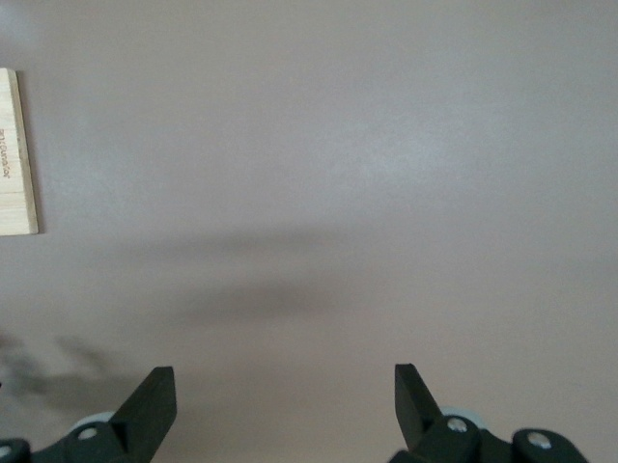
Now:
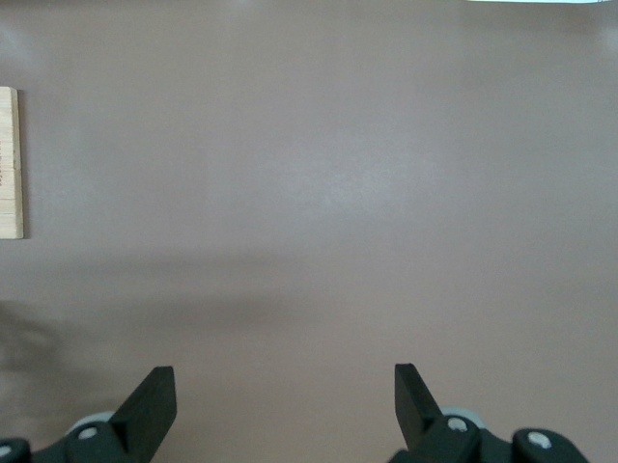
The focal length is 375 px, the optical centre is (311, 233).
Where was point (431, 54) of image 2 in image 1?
out of view
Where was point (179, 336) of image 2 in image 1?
[206, 333]
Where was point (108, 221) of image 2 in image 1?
[122, 210]
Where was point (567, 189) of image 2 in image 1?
out of view
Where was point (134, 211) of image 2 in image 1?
[148, 197]
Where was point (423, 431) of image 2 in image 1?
on the gripper
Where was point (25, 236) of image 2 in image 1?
[39, 231]
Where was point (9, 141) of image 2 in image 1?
[12, 128]
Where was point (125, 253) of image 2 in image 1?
[142, 244]
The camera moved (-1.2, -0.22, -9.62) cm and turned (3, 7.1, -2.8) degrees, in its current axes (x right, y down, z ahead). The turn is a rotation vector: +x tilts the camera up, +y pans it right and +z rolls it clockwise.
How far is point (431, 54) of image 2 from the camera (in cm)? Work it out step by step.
Same point in image 1: out of view, so can't triangulate
Depth: about 62.3 cm
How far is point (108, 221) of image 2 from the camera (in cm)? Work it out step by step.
Same point in image 1: (122, 210)
Lens distortion: small
Corrected for the turn = (122, 210) rotated by (-3, -7.1, 2.8) degrees = (61, 218)
Parallax in x = 61 - 108 = -47 px
Pixels from centre = 61 - 311 = -250 px
Depth = (focal length * move right - pixels from centre * move ahead) / parallax = (375 * (-1.2) - (-250) * (-9.62)) / (-47) = (-450 - 2405) / (-47) = -2855 / (-47) = 60.7 cm
